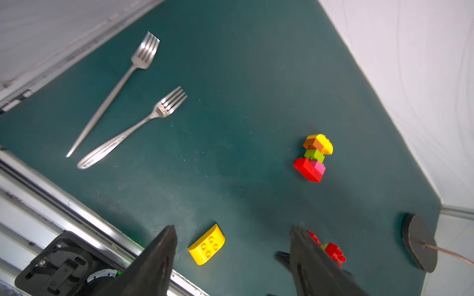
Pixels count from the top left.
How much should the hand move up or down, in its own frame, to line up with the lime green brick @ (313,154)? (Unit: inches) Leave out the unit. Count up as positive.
-4.2

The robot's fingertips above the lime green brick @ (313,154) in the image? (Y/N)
N

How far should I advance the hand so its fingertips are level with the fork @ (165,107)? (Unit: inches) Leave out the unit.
9.0

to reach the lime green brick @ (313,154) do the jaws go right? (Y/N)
Y

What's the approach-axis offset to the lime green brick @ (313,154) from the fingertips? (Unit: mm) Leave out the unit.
267

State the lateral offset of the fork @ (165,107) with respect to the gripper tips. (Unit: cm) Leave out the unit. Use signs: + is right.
-12.3

